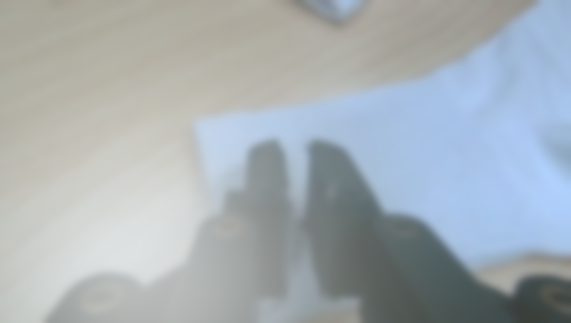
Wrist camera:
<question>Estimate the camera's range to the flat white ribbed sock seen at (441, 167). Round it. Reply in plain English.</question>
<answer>I'd estimate 13 cm.</answer>
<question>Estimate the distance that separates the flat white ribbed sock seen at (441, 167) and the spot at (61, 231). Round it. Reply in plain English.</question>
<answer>13 cm or so.</answer>
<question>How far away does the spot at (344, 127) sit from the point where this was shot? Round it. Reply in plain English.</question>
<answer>It's 14 cm away.</answer>
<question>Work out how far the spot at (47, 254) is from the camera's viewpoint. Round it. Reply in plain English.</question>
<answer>About 11 cm from the camera.</answer>
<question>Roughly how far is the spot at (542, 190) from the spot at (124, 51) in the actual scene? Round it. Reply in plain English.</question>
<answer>approx 17 cm</answer>
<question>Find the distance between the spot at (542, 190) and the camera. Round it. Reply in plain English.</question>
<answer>Maybe 13 cm.</answer>
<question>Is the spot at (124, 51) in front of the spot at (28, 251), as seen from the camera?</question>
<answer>No</answer>
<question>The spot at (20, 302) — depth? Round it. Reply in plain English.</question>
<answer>It's 11 cm away.</answer>
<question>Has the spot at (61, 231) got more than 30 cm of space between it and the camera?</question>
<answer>No</answer>
